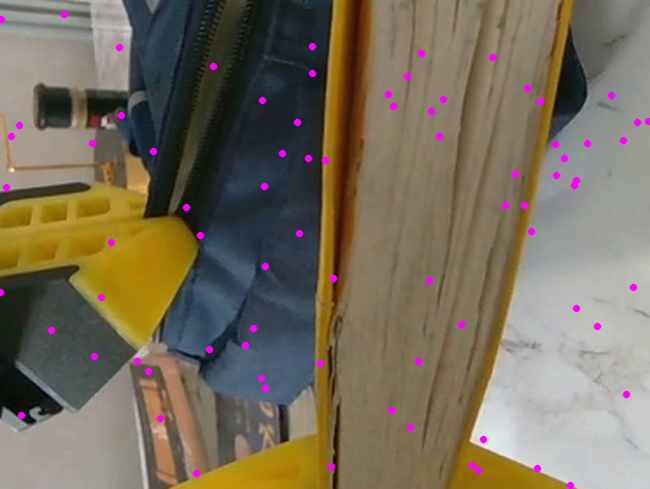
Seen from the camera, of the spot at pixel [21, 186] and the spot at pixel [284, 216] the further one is the spot at pixel [21, 186].
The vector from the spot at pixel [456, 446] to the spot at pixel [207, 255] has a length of 6.7in.
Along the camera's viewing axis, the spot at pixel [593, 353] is 9.4in out.
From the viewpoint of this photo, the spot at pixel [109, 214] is 8.9in away.
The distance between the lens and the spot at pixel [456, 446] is 2.6in.
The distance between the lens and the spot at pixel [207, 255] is 9.0in.
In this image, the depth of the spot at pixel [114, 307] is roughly 8.1in.
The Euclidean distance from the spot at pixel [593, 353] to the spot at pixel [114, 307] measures 6.3in.
